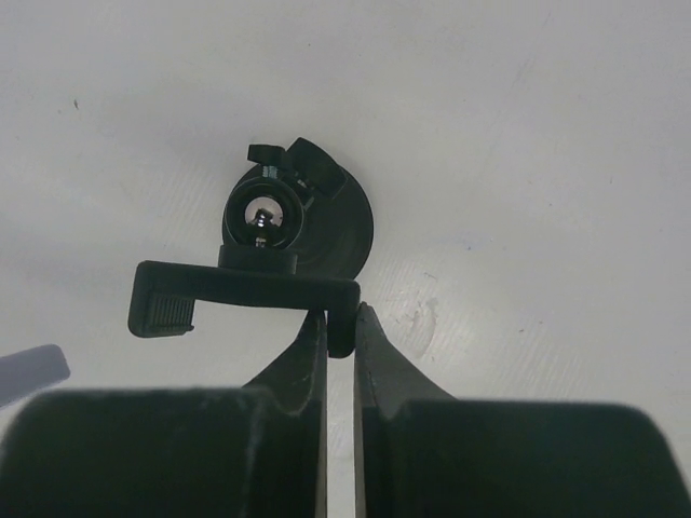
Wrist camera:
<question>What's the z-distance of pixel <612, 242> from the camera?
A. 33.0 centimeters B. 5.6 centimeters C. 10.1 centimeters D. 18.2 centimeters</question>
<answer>A.</answer>
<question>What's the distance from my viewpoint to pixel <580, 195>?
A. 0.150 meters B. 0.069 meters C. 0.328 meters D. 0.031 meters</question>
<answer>C.</answer>
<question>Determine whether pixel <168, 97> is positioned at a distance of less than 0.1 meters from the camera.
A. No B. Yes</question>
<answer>A.</answer>
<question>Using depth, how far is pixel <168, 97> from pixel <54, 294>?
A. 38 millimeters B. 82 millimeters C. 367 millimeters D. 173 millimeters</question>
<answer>D.</answer>
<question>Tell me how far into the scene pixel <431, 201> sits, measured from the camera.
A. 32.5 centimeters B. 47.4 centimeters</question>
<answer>A.</answer>
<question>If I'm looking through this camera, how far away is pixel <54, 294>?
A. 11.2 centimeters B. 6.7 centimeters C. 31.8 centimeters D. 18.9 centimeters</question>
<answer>C.</answer>
